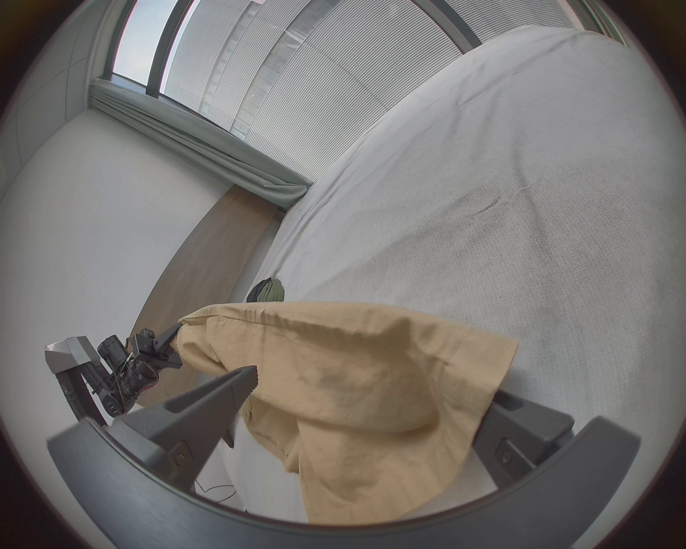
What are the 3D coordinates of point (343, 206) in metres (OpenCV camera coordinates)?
(0.004, -0.167, 0.439)

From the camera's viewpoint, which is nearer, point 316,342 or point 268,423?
point 316,342

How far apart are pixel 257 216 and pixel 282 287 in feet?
3.130

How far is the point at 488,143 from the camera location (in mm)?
160

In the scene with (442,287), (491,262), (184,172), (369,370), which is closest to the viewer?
(369,370)

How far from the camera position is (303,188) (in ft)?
3.904

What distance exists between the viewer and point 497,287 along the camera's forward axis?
108mm

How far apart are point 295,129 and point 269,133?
0.630 feet

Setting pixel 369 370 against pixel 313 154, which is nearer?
pixel 369 370

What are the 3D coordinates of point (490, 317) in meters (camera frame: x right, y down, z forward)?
(0.101, 0.029, 0.104)

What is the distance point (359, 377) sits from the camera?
0.323 ft

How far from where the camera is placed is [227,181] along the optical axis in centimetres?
115.2

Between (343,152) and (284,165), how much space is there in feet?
1.313

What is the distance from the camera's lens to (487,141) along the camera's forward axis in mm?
164

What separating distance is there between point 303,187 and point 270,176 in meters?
0.242

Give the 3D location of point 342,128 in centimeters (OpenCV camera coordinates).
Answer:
(0.1, -90.3, 95.8)

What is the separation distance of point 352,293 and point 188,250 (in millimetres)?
1090

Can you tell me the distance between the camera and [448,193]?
0.186m

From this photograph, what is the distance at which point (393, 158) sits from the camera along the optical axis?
1.173ft

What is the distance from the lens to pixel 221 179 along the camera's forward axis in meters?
1.138

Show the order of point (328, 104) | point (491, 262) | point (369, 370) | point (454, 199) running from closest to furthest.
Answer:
point (369, 370), point (491, 262), point (454, 199), point (328, 104)
